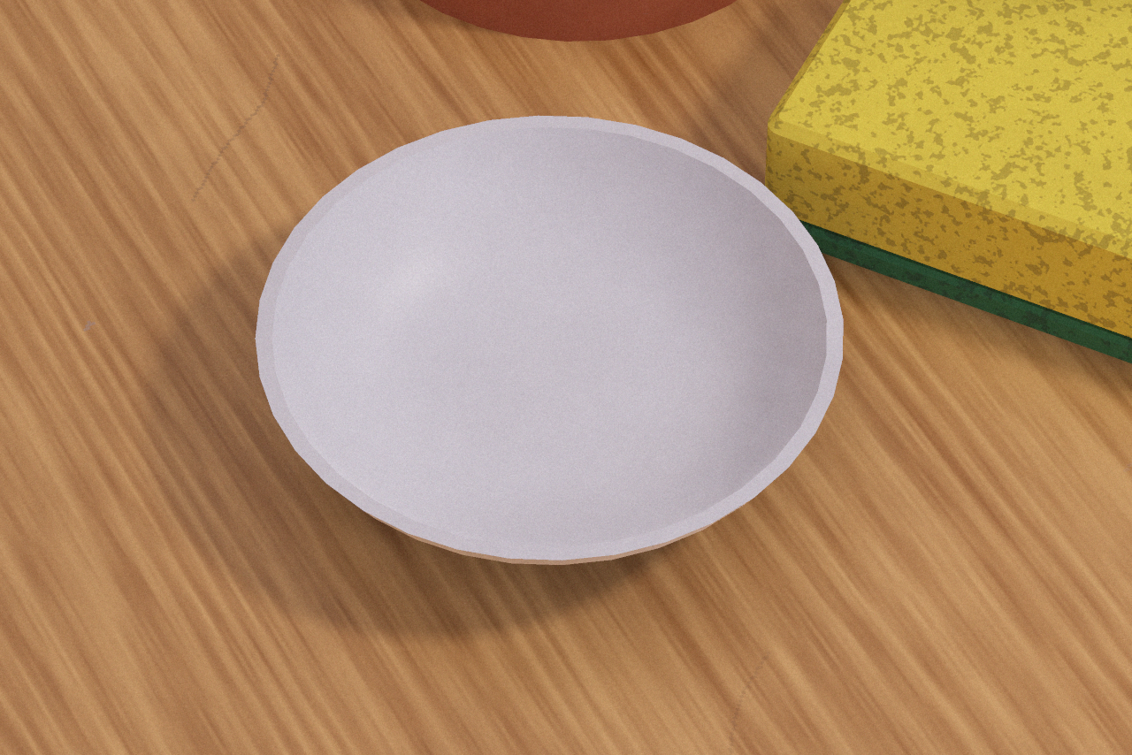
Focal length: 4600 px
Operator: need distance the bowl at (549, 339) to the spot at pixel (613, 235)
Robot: 25 mm
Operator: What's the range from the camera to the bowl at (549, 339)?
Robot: 860 mm
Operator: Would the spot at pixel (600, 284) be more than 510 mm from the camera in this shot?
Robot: yes
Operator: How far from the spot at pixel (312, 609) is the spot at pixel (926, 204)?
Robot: 138 mm
